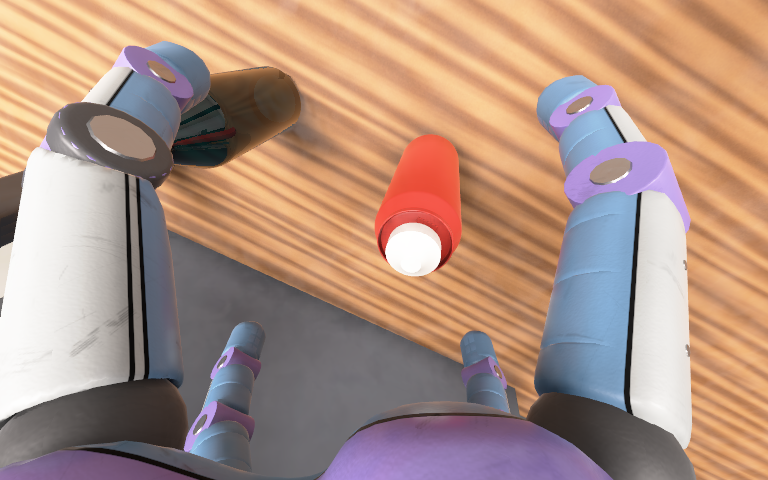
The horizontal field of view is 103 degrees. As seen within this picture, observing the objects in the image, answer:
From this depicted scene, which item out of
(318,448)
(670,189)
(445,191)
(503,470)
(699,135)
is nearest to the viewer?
(503,470)

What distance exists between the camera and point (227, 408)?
5.81 inches

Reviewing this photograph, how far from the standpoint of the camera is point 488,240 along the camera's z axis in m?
0.38

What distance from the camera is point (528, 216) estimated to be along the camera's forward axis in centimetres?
35.4

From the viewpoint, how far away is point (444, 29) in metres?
0.27

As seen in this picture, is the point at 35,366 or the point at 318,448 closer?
the point at 35,366

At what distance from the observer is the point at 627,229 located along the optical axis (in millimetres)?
63

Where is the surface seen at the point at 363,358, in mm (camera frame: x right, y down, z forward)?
(-30, 171, 446)

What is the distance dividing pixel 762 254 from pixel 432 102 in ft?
1.27

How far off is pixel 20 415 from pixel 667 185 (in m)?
0.12

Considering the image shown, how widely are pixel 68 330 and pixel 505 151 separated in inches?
13.42

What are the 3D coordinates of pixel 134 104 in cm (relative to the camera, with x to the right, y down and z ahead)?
(-6.5, -3.5, 8.0)

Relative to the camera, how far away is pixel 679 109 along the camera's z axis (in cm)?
27.4

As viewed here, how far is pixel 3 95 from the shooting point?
396 millimetres

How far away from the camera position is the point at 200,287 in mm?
423

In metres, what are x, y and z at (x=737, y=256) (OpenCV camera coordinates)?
(0.383, 0.018, 0.335)

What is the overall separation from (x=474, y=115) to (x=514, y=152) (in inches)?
2.25

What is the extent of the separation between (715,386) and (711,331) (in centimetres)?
11.9

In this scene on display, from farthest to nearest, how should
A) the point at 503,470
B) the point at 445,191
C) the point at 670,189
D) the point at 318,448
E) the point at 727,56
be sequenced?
the point at 318,448
the point at 727,56
the point at 445,191
the point at 670,189
the point at 503,470

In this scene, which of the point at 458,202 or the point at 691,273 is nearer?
the point at 458,202

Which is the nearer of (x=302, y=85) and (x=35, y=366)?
(x=35, y=366)

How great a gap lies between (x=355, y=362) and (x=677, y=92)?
454 mm

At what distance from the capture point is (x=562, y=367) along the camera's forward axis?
5.4 centimetres
